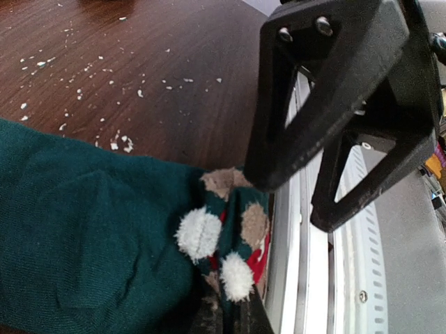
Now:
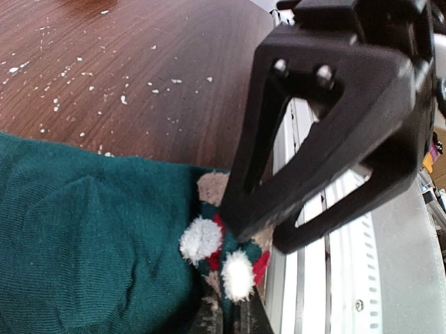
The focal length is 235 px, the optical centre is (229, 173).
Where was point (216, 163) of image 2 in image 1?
[223, 152]
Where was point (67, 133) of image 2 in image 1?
[88, 118]
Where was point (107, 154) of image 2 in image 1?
[124, 137]
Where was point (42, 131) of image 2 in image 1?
[66, 115]
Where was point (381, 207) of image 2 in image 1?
[387, 207]
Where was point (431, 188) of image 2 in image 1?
[440, 195]
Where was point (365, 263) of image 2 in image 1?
[369, 256]
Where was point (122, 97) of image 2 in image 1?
[139, 91]
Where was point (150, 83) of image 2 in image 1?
[164, 81]
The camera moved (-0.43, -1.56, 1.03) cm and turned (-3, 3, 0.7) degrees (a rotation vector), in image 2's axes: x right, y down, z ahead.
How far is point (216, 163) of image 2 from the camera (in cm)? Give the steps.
In image 1: (223, 152)
Lens distortion: small
Corrected for the turn = (223, 152) rotated by (3, -3, -0.7) degrees = (210, 140)
Shift in y = 140 - 163 = -23 px
Pixels from centre = 140 - 173 = -33 px
Depth = (focal length * move down - pixels from centre * move ahead) / shift = (235 * (-1.56) - (-33) * 1.03) / (-23) = (-366.6 - (-33.99)) / (-23) = -332.61 / (-23) = 14.5 cm
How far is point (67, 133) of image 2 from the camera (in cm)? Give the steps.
In image 1: (88, 118)
Lens distortion: too large to triangulate
Depth: about 9.5 cm
